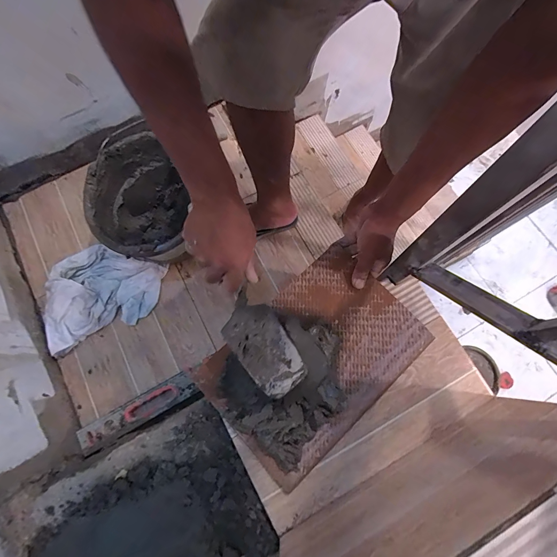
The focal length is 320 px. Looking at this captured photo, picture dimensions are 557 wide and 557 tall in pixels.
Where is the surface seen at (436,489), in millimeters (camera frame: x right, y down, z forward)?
(182, 242, 371)

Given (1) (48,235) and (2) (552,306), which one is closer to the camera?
(1) (48,235)

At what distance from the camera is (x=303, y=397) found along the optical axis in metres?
0.493

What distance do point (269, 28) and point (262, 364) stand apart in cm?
44.5

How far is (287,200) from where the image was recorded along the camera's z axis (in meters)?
0.768

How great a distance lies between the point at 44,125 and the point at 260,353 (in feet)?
2.581

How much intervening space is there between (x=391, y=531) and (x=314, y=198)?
0.738 m

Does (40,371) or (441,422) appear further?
(40,371)

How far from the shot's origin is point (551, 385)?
5.898ft

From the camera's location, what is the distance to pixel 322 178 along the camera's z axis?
1172 millimetres

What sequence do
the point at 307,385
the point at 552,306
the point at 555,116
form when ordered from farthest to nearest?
the point at 552,306
the point at 307,385
the point at 555,116

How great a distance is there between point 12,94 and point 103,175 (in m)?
0.274

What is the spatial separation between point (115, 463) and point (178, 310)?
1.176ft

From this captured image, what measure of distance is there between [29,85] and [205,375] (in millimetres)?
747

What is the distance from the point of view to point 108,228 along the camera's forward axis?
0.709 meters

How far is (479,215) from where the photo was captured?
0.310m

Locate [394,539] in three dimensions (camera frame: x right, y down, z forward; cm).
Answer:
(11.8, 26.6, 33.0)

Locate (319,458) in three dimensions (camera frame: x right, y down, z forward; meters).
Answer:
(0.063, 0.274, 0.494)

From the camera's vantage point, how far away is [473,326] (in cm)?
189.1

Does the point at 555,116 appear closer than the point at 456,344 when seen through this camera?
Yes

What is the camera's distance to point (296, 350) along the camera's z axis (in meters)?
0.499

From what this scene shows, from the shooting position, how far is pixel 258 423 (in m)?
0.493

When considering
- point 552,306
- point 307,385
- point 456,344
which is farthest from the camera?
point 552,306
